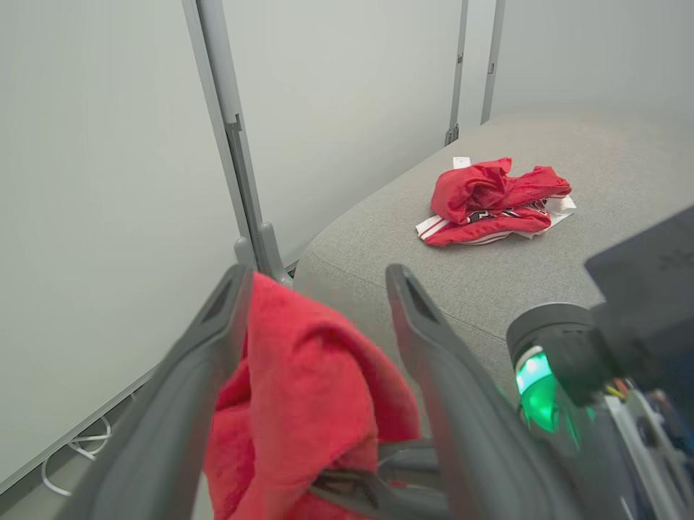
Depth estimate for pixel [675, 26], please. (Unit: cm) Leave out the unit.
91.3
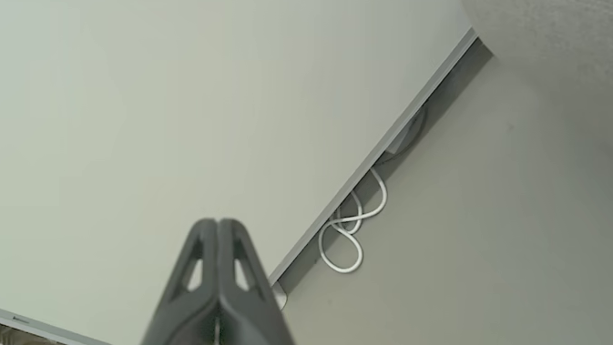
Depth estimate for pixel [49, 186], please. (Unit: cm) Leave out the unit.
69.5
